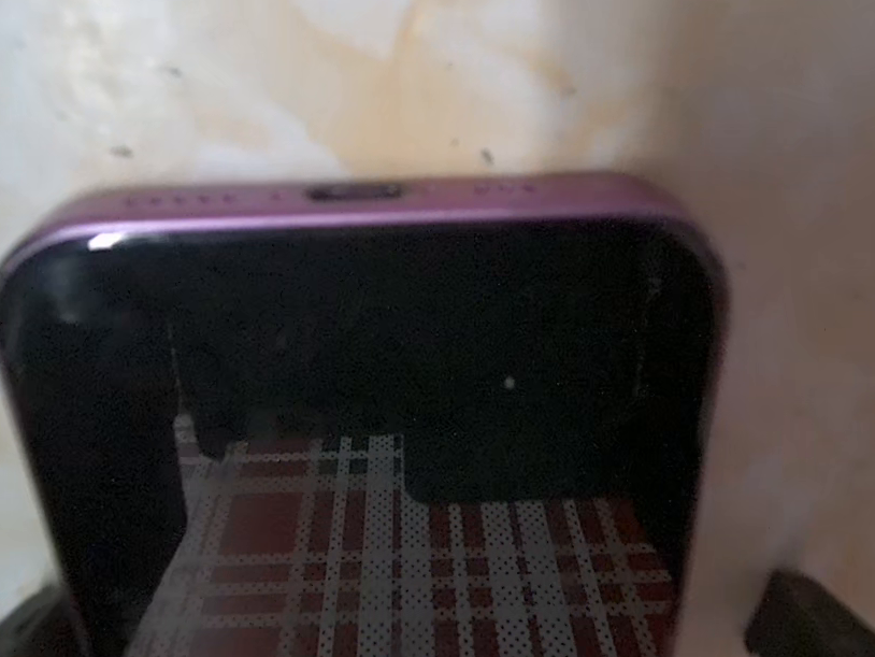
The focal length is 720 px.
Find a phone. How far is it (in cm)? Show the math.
Pixel: (358, 400)
Edges: (57, 551), (689, 530)
Apparent size = √((689 − 57)² + (551 − 530)²) = 632 px
Physical size ≈ 7.1 cm
Depth = focal length × physical size / apparent size = 720 × 7.1 / 632 = 8.1 cm
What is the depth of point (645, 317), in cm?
7.2
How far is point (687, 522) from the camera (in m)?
0.082
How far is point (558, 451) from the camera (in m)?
0.078
